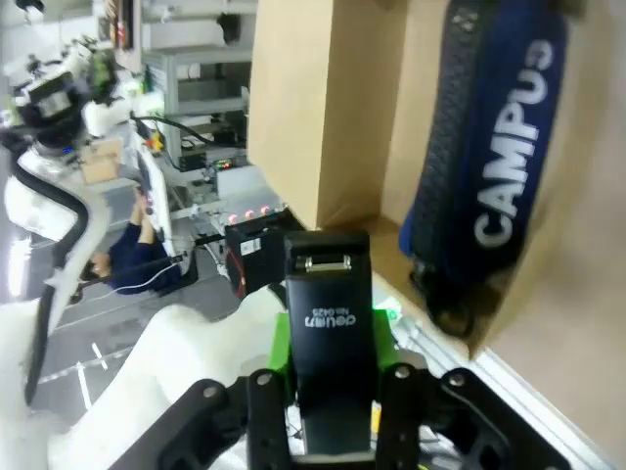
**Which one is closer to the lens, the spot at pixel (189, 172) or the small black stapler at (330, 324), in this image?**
The small black stapler at (330, 324).

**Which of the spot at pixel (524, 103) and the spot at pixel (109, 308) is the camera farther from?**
The spot at pixel (109, 308).

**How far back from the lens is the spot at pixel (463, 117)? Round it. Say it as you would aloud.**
Seventeen centimetres.

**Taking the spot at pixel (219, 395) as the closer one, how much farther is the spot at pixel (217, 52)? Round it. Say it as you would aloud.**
One hundred fifty centimetres.

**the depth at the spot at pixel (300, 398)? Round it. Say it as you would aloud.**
Twelve centimetres.

